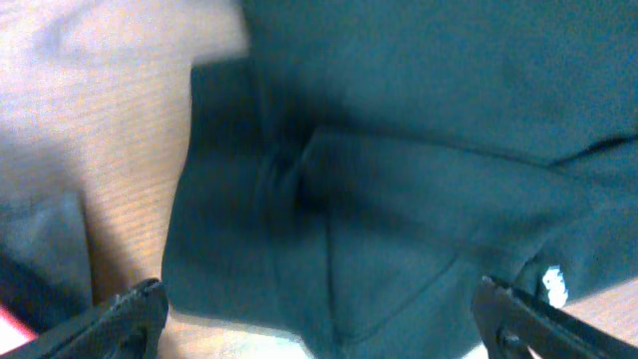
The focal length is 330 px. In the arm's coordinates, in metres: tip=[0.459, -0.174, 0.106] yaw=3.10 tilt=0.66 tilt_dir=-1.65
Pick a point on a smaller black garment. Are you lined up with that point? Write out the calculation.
Smaller black garment: pixel (45, 268)
Where the gripper would land if it went straight down: (312, 270)
Gap right in the image ≈ -0.145 m
Gap up in the image ≈ 0.000 m
Image right, in the arm's axes = (cos(yaw), sin(yaw)) = (cos(3.10), sin(3.10)) = (-0.999, 0.042)
Image up, in the arm's axes = (-sin(yaw), cos(yaw)) = (-0.042, -0.999)
Move = gap right · image right + gap up · image up = -0.145 · (-0.999, 0.042) + 0.000 · (-0.042, -0.999) = (0.145, -0.006) m
New position = tip + move = (0.459, -0.174) + (0.145, -0.006) = (0.604, -0.180) m
Length of the move = √(0.145² + (-0.006)²) = 0.145 m
Lined up (within 0.02 m)? 0.145 ≥ 0.02, so no
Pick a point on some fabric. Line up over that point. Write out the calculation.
Fabric: pixel (413, 150)
Where the gripper would land if it went straight down: (312, 270)
Gap right in the image ≈ 0.066 m
Gap up in the image ≈ 0.078 m
Image right, in the arm's axes = (cos(yaw), sin(yaw)) = (cos(3.10), sin(3.10)) = (-0.999, 0.042)
Image up, in the arm's axes = (-sin(yaw), cos(yaw)) = (-0.042, -0.999)
Move = gap right · image right + gap up · image up = 0.066 · (-0.999, 0.042) + 0.078 · (-0.042, -0.999) = (-0.069, -0.075) m
New position = tip + move = (0.459, -0.174) + (-0.069, -0.075) = (0.390, -0.249) m
Length of the move = √((-0.069)² + (-0.075)²) = 0.102 m
Lined up before the move (within 0.02 m)? 0.102 ≥ 0.02, so no
